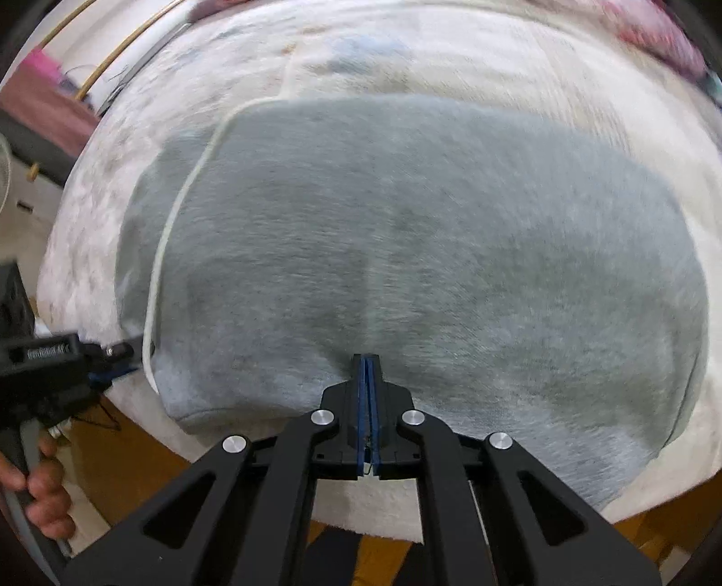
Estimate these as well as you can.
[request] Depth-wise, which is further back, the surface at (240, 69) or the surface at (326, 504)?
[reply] the surface at (240, 69)
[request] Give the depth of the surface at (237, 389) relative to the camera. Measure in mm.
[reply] 128mm
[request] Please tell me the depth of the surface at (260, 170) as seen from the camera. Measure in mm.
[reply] 154mm
